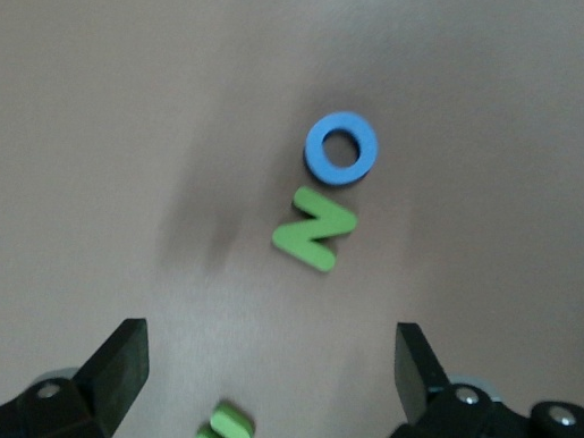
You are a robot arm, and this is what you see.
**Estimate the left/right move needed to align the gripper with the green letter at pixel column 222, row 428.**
0.026 m left

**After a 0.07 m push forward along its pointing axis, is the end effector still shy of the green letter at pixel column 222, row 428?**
no

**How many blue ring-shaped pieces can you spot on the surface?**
There is one blue ring-shaped piece.

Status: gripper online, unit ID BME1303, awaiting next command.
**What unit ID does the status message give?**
BME1303

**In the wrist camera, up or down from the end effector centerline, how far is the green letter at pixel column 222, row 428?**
0.058 m down

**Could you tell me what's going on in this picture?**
A gripper's two black fingers reach in over a plain greyish surface where a few colourful letter-shaped pieces are lying.

